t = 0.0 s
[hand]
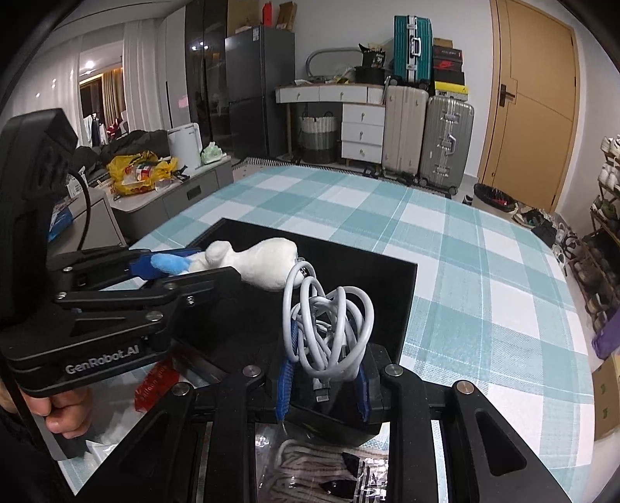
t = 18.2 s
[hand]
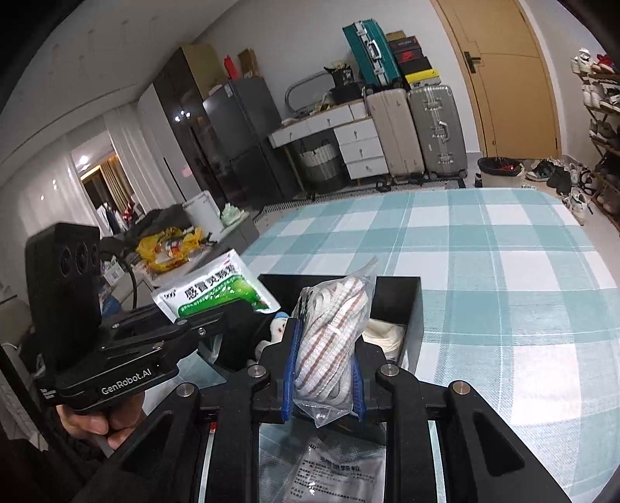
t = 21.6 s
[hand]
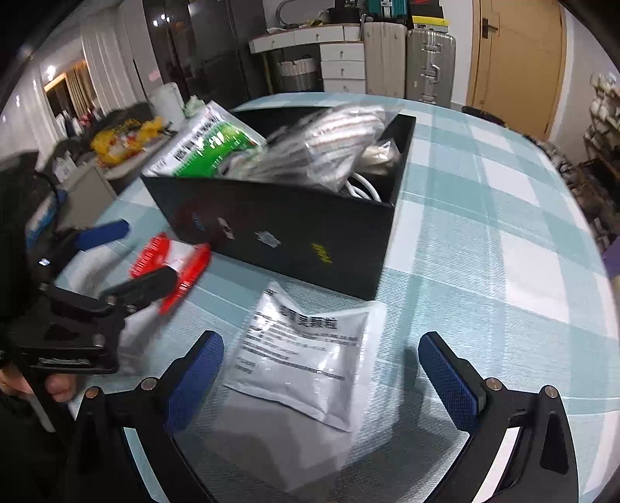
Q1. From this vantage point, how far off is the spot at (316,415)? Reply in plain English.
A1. The depth is 104mm.

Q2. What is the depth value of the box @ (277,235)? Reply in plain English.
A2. Around 124mm.

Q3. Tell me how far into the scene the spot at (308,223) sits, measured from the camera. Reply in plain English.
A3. That's 107mm.

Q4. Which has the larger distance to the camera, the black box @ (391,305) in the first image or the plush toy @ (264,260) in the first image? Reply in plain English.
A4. The black box is farther.

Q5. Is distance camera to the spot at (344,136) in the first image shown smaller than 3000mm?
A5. Yes.

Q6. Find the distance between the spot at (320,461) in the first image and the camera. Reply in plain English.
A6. It's roughly 99mm from the lens.

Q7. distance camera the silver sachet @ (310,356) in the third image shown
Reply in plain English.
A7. The depth is 119mm.

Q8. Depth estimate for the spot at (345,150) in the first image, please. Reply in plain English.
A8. Around 1790mm.

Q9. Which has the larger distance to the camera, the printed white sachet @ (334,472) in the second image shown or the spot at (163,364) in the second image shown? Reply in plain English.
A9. Looks like the printed white sachet @ (334,472) in the second image shown.

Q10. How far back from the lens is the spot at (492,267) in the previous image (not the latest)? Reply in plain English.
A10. Maybe 243mm.

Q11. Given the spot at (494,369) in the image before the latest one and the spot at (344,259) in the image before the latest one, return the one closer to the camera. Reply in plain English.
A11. The spot at (494,369) in the image before the latest one is nearer the lens.

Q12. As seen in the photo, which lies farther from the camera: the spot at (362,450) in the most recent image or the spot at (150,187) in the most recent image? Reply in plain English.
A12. It's the spot at (150,187) in the most recent image.

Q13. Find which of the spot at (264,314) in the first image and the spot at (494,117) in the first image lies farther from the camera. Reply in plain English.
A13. I'd go with the spot at (494,117) in the first image.

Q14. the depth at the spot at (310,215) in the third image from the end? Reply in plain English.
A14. Its depth is about 358mm.

